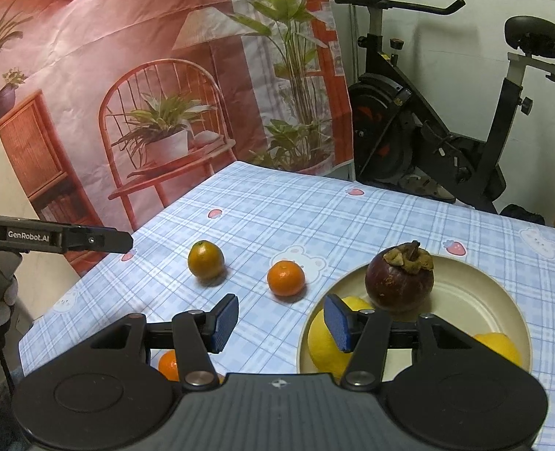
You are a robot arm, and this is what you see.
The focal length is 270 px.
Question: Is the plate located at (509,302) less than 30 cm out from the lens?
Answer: Yes

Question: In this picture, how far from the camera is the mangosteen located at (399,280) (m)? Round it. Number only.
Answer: 0.19

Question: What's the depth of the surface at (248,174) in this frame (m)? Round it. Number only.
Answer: 0.53

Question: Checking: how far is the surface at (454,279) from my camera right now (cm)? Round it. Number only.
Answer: 21

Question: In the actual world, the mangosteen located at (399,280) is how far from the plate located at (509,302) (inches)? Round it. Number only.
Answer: 4

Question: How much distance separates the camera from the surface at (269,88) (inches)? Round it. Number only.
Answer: 34

